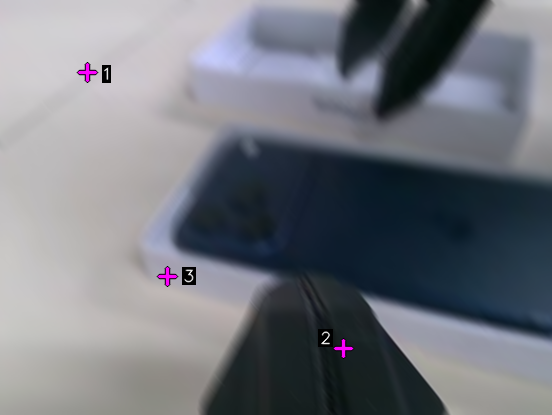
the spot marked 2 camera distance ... 0.067 m
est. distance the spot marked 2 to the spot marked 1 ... 0.311 m
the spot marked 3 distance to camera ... 0.197 m
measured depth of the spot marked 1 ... 0.330 m
